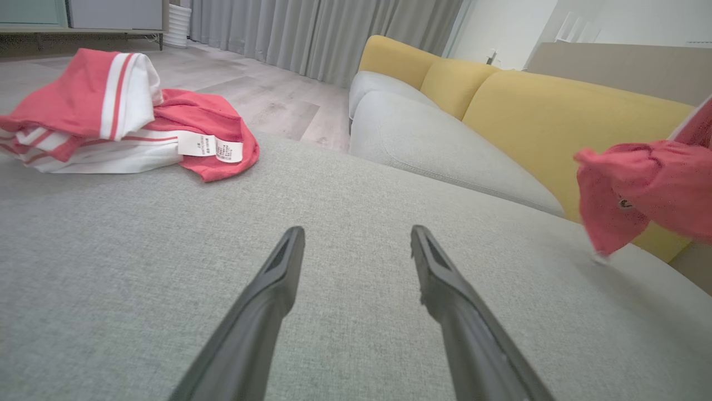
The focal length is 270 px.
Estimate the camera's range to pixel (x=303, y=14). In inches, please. That's 121.3 in.
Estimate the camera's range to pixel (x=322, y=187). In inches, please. That's 12.1 in.
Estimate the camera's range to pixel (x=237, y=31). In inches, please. That's 123.9 in.
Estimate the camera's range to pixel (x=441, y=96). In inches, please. That's 78.4 in.
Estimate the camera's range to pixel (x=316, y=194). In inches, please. That's 11.5 in.
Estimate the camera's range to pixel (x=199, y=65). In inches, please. That's 87.6 in.
